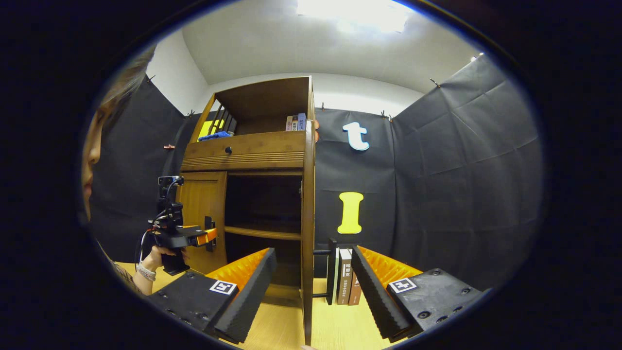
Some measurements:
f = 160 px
Operator: Where along the depth axis is pixel (196,100), counting from the camera, in centimetres? Answer in JSON.
Robot: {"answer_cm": 147.6}
Operator: Where along the depth axis is pixel (390,237), counting from the camera, in centimetres? Answer in JSON.
Robot: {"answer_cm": 91.6}
Operator: Where along the depth axis is pixel (390,117), counting from the camera, in centimetres? Answer in JSON.
Robot: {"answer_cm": 116.1}
